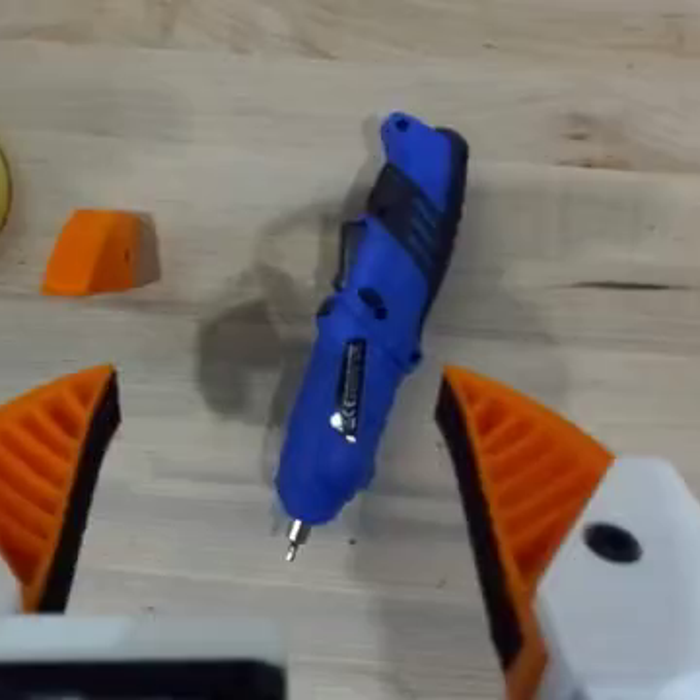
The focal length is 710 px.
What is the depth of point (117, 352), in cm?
38.9
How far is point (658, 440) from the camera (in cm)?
37.9
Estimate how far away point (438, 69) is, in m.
0.363
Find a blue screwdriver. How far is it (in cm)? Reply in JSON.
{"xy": [384, 333], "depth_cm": 33.9}
